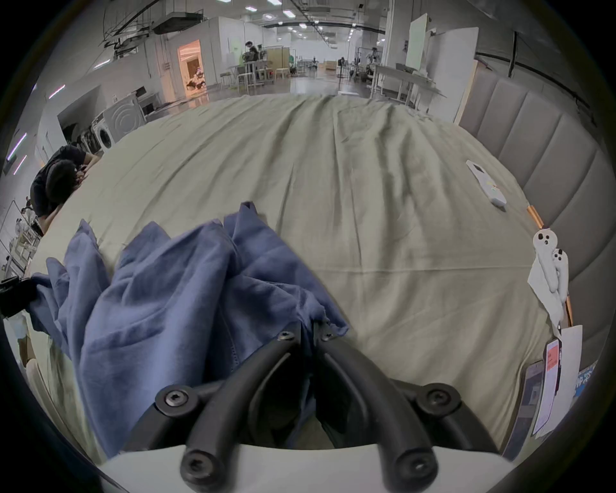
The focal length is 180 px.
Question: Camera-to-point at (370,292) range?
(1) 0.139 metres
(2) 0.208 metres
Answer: 1

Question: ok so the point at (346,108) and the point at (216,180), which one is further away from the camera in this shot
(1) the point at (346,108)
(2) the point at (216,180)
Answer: 1

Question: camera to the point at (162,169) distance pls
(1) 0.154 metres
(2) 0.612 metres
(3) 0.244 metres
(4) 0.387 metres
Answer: 3

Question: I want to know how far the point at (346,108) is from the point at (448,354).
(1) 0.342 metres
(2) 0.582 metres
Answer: 2

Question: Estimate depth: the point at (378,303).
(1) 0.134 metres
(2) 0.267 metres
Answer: 1

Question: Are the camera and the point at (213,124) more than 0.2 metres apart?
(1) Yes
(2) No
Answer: 1

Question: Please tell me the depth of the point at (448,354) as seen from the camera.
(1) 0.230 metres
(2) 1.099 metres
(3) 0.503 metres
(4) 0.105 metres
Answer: 4

